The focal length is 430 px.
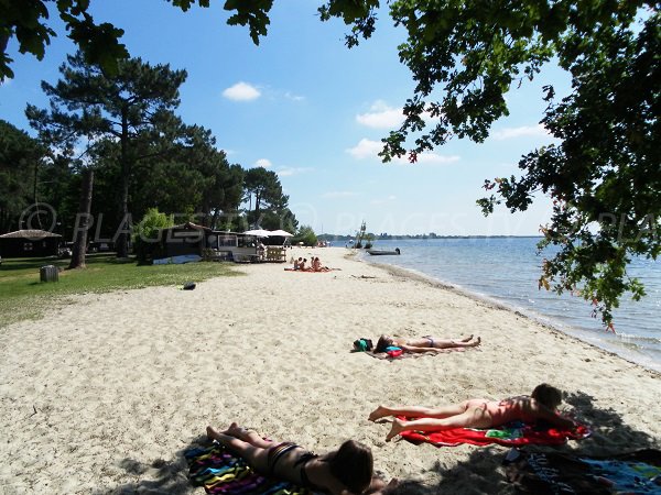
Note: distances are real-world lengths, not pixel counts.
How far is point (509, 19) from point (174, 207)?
135 ft

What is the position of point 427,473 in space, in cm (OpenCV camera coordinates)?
(84, 195, 368)

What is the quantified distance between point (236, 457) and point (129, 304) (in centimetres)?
892

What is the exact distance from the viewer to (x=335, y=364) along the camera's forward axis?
21.5 ft

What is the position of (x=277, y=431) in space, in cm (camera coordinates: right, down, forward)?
(-55, 190, 440)

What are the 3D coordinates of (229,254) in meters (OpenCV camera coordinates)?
(-7.10, 0.50, 30.16)

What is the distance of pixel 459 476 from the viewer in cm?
363

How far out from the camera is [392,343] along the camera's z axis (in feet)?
24.0

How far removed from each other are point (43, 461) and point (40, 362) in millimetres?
3393

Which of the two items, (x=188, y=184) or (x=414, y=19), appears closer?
(x=414, y=19)

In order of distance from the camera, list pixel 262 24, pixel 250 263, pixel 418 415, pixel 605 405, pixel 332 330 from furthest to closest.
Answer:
pixel 250 263 > pixel 332 330 > pixel 605 405 > pixel 418 415 > pixel 262 24

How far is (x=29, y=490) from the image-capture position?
3.31m

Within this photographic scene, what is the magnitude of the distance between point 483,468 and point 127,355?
18.1ft

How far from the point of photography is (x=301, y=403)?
201 inches

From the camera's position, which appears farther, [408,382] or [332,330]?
[332,330]

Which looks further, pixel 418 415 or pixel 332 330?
pixel 332 330

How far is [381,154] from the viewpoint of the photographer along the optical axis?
5.30 meters

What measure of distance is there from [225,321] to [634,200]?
7.77 m

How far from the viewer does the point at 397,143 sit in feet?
17.2

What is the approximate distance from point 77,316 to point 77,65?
23826 mm

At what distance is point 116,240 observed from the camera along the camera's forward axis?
37.4 metres

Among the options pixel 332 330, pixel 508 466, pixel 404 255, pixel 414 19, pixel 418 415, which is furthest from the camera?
pixel 404 255

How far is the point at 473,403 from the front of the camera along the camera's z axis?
4617 mm
